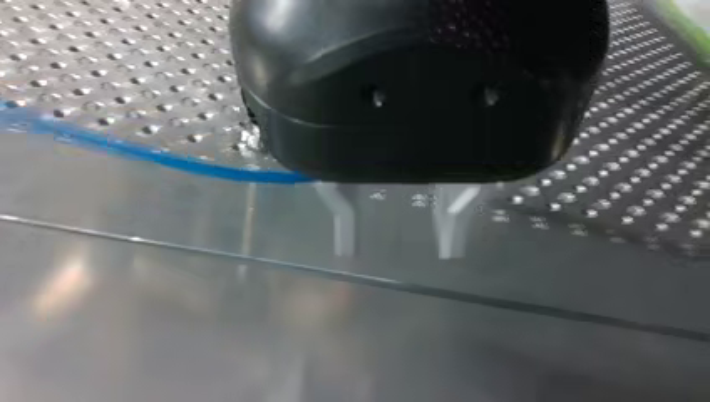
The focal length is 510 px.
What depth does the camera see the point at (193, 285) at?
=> approximately 178 mm
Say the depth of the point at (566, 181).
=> approximately 279 mm
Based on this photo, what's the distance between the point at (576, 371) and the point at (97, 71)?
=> approximately 264 mm
